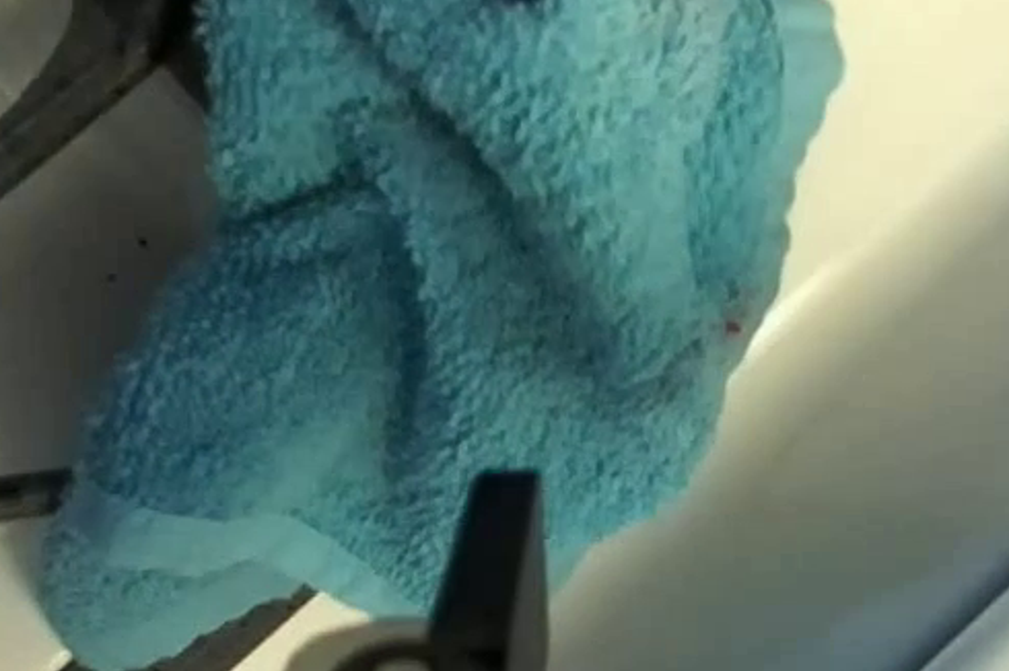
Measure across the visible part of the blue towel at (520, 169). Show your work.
Actual size: about 9.6 cm
Endpoints: (213, 86), (785, 241)
Apparent size = sqrt((785 - 213)^2 + (241 - 86)^2) = 593 px
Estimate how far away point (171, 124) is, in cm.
26.3
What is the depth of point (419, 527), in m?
0.24
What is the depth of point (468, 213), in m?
0.23
